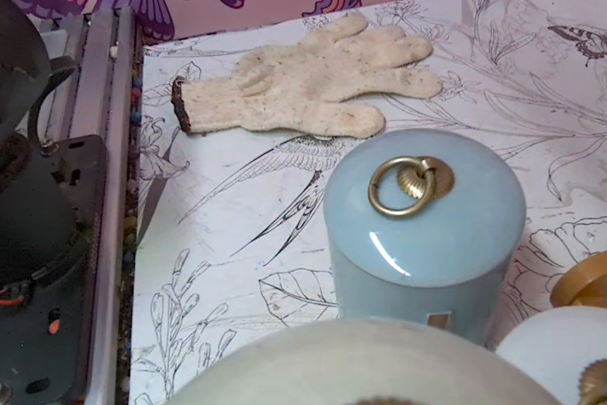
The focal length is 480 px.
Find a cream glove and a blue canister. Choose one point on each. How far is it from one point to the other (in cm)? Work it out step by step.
Cream glove: at (292, 85), depth ≈ 37.7 cm
Blue canister: at (424, 200), depth ≈ 17.3 cm
Gap in the image plane ≈ 12.9 cm
Depth gap = 37.7 − 17.3 = 20.4 cm
Straight-line distance = √(gap in the image plane² + depth gap²) = √(12.9² + 20.4²) = 24.1 cm
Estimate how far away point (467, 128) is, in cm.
35.7
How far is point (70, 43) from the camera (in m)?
0.46
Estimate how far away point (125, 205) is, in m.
0.33
